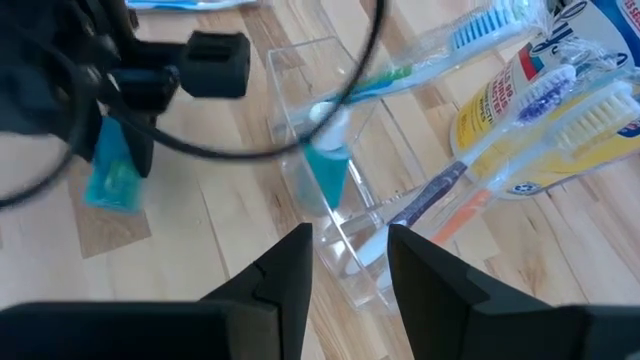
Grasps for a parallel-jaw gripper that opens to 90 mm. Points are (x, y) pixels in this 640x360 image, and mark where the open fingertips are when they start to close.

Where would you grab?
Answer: [[329, 277], [387, 230]]

